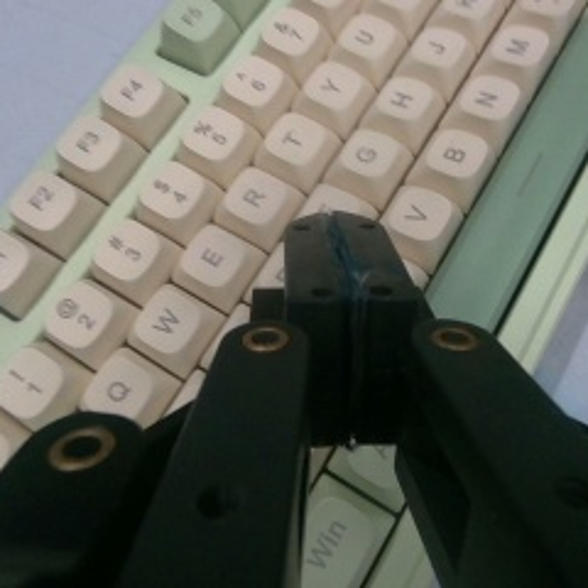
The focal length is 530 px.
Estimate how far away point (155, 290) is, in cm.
13.0
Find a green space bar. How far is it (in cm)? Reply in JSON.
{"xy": [478, 275], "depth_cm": 12.1}
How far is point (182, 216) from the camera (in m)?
0.131
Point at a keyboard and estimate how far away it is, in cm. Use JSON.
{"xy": [447, 116], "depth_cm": 13.8}
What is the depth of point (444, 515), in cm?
7.2
